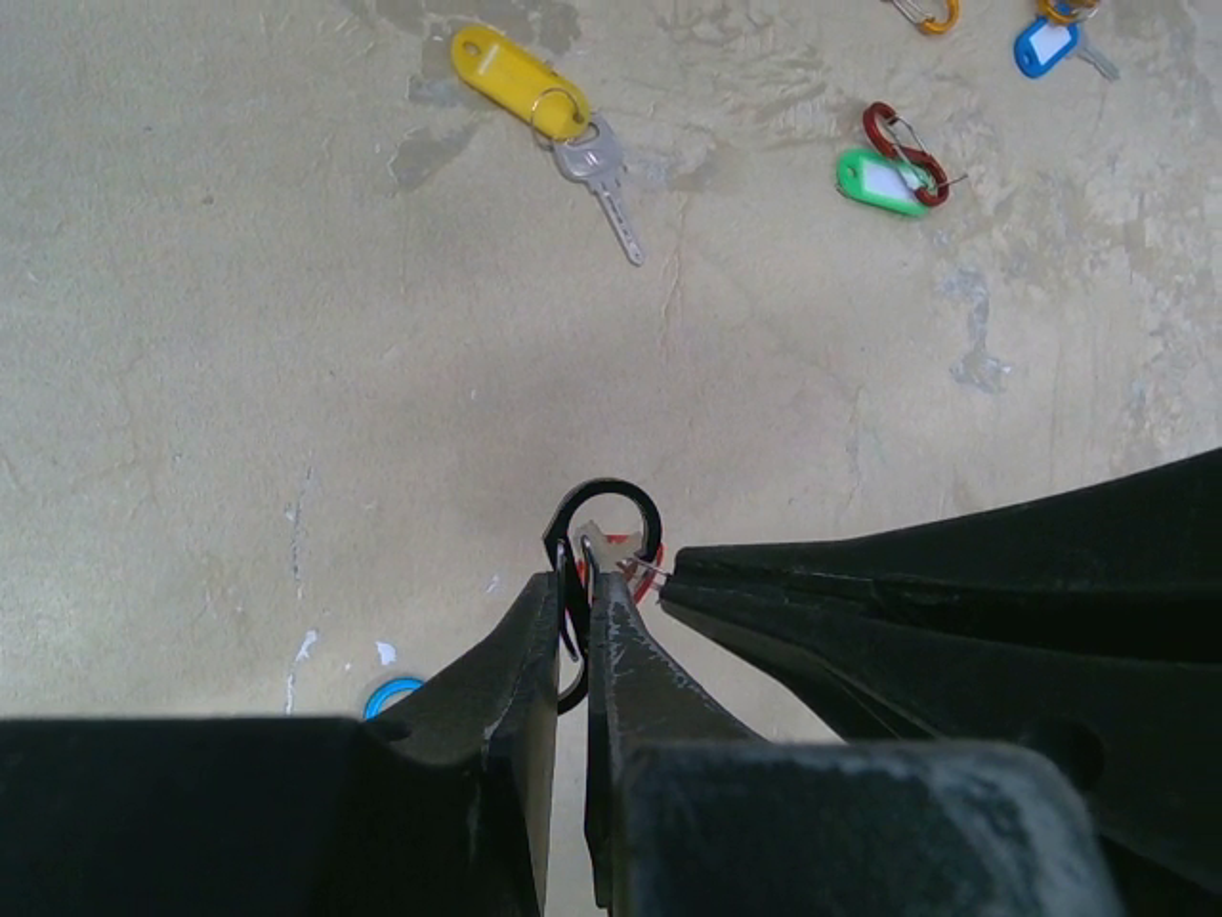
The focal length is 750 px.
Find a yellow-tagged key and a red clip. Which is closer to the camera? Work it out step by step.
Yellow-tagged key: pixel (489, 62), depth ≈ 23.7 cm
Red clip: pixel (881, 134), depth ≈ 30.2 cm
Comparison: 23.7 < 30.2
Answer: yellow-tagged key
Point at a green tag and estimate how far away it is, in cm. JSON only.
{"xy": [871, 180], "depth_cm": 30.2}
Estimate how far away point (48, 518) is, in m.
0.185
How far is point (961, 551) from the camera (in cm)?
10.2
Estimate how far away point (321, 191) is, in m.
0.218
